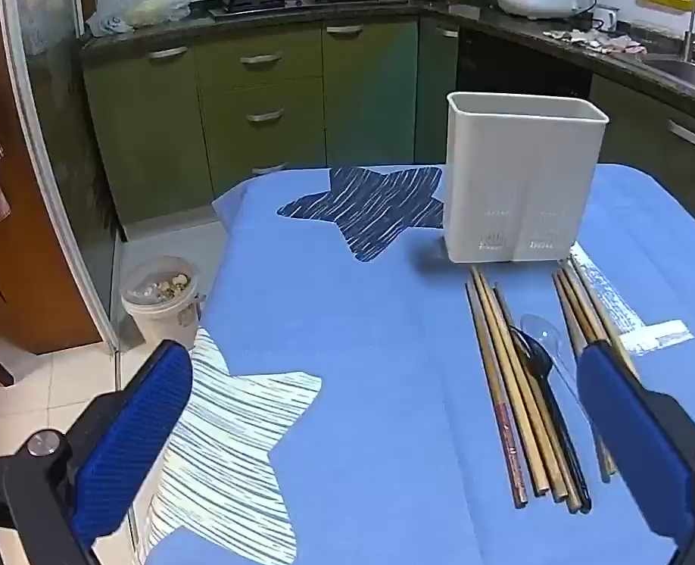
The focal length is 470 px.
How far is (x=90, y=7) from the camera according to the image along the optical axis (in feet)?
4.63

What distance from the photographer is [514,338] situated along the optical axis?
0.37 m

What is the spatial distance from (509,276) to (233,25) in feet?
4.54

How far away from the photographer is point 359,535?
25.6cm

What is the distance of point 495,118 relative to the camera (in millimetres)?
350

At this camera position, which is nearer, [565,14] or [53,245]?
[53,245]

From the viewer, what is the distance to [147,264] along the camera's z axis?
137.1 centimetres

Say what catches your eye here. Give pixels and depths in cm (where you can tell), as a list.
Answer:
- clear plastic spoon [540,330]
- white bin [161,300]: 124.9 cm
- blue-clothed table [388,478]: 28.6 cm
- white utensil holder [525,179]: 38.7 cm
- black spoon [547,387]: 32.4 cm

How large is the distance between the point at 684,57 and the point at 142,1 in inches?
74.36

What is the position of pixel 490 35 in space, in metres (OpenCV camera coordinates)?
(0.433, -0.748, 1.229)

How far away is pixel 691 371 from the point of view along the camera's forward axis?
1.043 ft

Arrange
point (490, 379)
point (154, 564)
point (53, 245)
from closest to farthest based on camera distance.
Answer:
point (154, 564) < point (490, 379) < point (53, 245)

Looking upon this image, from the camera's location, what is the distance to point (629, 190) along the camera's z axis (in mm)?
554

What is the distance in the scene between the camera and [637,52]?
3.120 feet

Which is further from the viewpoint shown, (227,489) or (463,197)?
(463,197)

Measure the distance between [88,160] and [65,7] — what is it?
54.6 cm

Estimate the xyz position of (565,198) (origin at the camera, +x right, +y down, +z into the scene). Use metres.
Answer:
(0.204, -0.075, 0.398)

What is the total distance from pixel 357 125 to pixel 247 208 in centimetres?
136.8
